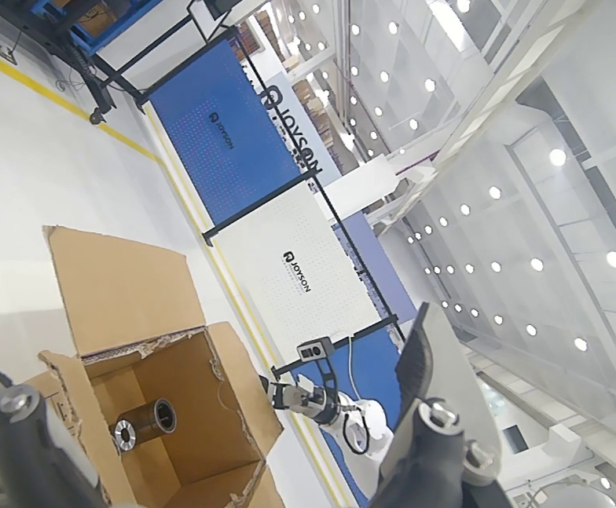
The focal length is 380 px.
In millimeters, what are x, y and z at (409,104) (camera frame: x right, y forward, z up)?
(1648, 6797, 2461)

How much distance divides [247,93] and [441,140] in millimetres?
3667

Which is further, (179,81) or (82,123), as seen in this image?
(179,81)

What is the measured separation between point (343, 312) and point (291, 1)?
5.62 metres

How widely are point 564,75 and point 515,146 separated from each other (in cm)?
105.4

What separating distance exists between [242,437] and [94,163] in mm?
2112

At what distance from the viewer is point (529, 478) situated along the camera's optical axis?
5.96 meters

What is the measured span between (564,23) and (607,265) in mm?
2986

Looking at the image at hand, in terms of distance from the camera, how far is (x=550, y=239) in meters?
5.93

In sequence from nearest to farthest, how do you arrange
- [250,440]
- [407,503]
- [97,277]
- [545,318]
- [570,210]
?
[407,503], [97,277], [250,440], [570,210], [545,318]

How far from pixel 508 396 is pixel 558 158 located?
4.33 meters

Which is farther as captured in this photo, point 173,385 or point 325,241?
point 325,241

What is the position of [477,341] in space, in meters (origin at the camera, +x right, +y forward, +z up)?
(3.321, 7.894, -1.733)

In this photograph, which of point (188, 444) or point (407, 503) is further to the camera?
point (188, 444)

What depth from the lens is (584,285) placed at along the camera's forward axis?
585.5cm

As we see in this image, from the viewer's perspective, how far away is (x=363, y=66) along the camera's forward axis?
23.311 ft

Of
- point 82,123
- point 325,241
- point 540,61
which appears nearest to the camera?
point 82,123

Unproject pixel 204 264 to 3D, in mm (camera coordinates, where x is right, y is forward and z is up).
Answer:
(-847, 3038, -86)

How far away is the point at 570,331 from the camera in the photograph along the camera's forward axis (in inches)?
257.20

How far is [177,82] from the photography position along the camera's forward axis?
11.287 feet

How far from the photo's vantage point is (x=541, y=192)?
19.070 feet

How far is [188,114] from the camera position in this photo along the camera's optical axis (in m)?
3.41

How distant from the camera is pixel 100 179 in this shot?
207.9 cm
